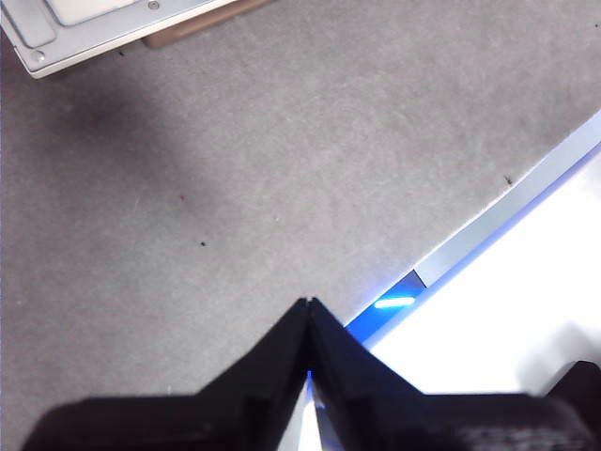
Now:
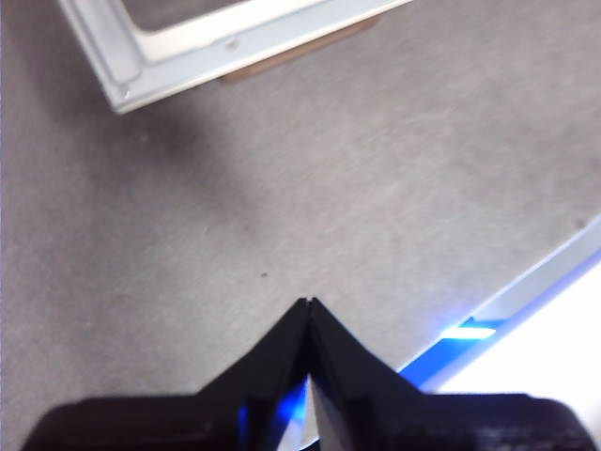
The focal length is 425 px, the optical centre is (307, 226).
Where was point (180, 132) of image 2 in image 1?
[106, 101]
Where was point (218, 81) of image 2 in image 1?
[143, 45]
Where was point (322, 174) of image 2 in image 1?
[258, 140]
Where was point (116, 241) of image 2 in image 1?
[43, 215]
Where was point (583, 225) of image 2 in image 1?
[513, 181]
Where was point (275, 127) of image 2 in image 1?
[207, 93]
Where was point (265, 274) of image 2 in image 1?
[203, 243]
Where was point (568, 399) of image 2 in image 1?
[502, 346]
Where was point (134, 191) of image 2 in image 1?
[59, 163]
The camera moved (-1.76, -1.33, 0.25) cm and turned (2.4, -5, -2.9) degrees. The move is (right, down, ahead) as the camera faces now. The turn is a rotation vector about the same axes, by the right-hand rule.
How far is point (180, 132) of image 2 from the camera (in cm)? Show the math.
In image 1: (106, 101)
Lens distortion: small
Corrected for the turn = (106, 101) rotated by (-2.4, 5, 2.9) degrees = (157, 116)
Shift in x = 157 - 180 = -23 px
Pixels from centre = 157 - 307 = -150 px
Depth = (focal length × move right - pixels from centre × move ahead) / shift = (425 × (-1.76) - (-150) × 0.25) / (-23) = (-748 - (-37.5)) / (-23) = -710.5 / (-23) = 30.9 cm
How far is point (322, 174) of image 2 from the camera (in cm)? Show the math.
In image 1: (258, 140)
Lens distortion: small
Corrected for the turn = (258, 140) rotated by (-2.4, 5, 2.9) degrees = (299, 157)
Shift in x = 299 - 322 = -23 px
Pixels from centre = 299 - 307 = -8 px
Depth = (focal length × move right - pixels from centre × move ahead) / shift = (425 × (-1.76) - (-8) × 0.25) / (-23) = (-748 - (-2)) / (-23) = -746 / (-23) = 32.4 cm
